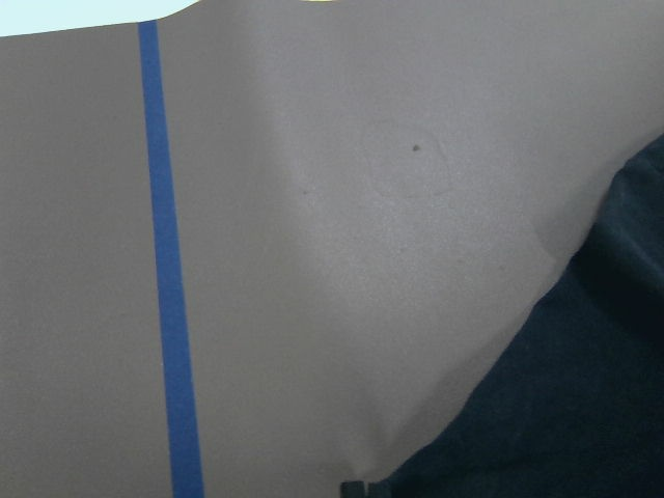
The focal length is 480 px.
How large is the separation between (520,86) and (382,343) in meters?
0.166

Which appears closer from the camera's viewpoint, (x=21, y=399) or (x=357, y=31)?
(x=21, y=399)

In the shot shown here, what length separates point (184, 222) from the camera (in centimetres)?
21.0

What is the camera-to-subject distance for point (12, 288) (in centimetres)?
19.2

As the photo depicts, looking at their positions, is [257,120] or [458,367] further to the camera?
[257,120]

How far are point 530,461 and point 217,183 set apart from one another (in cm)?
16.9

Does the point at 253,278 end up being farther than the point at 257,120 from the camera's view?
No

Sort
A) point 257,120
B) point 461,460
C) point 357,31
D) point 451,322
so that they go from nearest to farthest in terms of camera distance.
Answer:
point 461,460 < point 451,322 < point 257,120 < point 357,31

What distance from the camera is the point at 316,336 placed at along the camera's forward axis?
0.188 meters

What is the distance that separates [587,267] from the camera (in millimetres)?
207

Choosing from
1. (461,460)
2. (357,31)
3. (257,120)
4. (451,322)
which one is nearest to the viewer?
(461,460)

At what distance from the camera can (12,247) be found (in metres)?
0.200

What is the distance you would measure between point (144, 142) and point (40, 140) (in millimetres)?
48

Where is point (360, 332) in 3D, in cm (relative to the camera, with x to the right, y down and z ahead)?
(1.1, 3.2, 19.0)

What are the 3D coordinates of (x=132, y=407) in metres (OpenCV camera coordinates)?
(-0.072, 0.056, 0.173)

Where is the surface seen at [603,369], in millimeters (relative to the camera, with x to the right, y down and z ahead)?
(105, 46, 186)

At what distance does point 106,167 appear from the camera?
8.71 inches

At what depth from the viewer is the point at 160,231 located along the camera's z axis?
207mm

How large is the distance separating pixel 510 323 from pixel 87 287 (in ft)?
0.561

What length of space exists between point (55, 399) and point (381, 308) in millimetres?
125

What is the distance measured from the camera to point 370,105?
248 millimetres

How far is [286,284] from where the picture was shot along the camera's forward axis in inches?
7.81

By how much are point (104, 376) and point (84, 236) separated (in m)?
0.063
